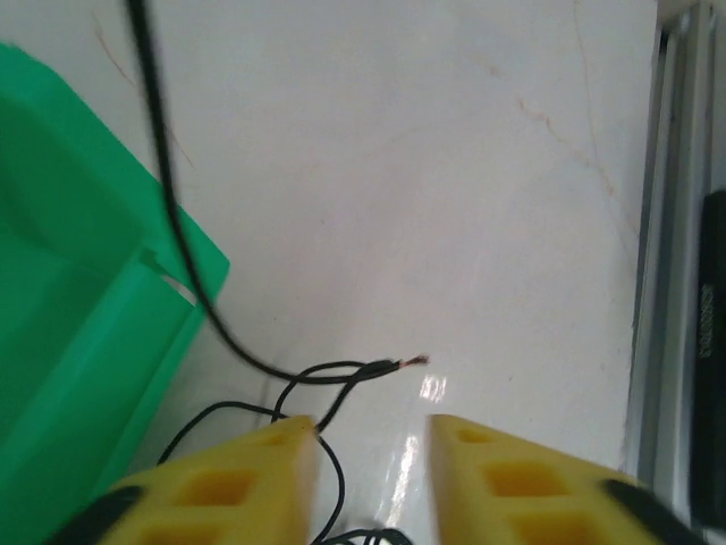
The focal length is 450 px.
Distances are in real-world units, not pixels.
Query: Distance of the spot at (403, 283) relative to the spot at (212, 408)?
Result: 0.084 m.
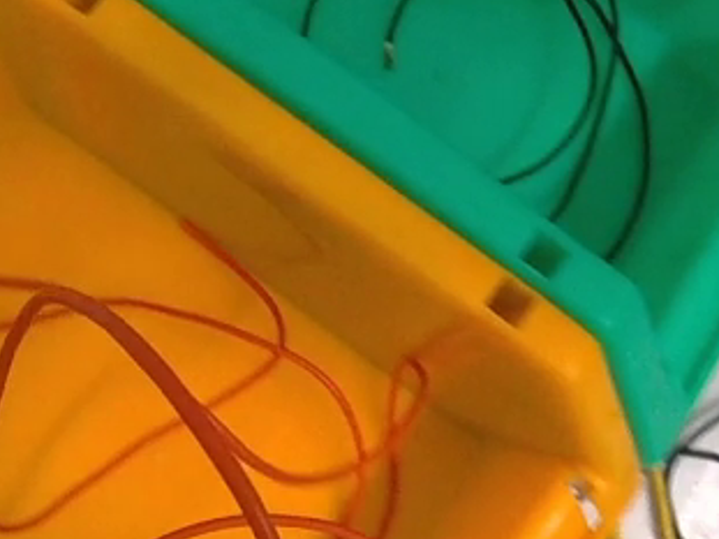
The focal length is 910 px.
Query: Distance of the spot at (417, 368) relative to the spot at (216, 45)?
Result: 0.085 m.
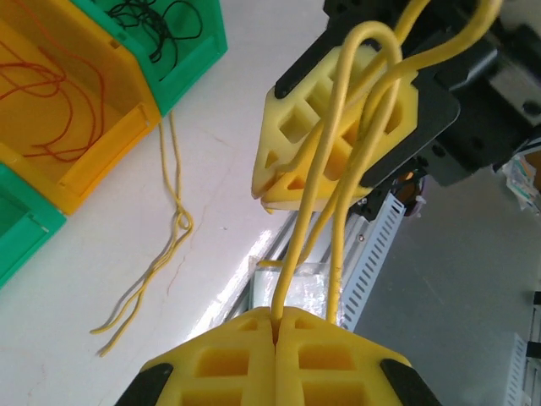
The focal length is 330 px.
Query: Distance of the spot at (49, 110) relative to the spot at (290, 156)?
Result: 0.275 m.
